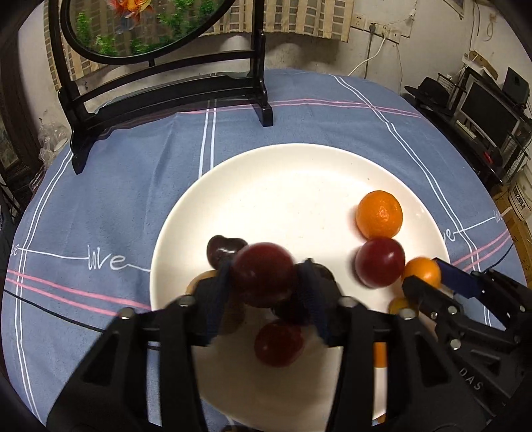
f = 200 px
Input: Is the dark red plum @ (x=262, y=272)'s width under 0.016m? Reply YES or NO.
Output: NO.
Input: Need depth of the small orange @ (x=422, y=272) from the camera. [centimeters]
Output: 11.5cm.
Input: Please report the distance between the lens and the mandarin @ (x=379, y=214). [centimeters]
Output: Looks like 15.0cm.
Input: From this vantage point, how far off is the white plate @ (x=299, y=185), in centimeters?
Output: It's about 20.1cm away.
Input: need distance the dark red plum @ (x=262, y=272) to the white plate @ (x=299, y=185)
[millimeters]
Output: I'd say 120mm.
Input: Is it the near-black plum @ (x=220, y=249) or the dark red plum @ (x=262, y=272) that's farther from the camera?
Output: My answer is the near-black plum.
